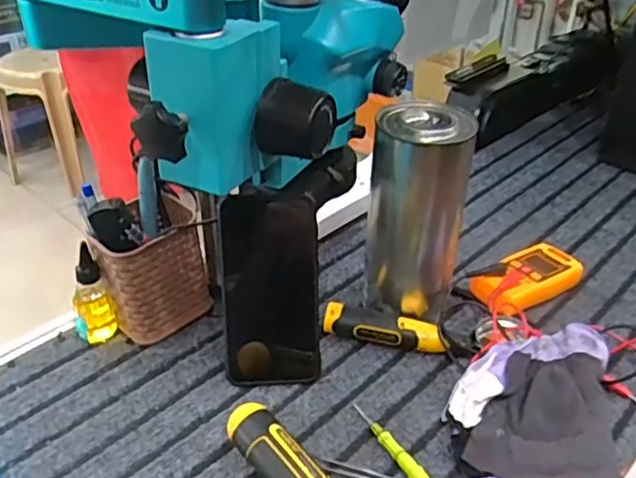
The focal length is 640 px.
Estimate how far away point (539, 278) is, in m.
0.625
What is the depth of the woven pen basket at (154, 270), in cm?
58.8
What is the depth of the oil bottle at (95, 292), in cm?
57.1
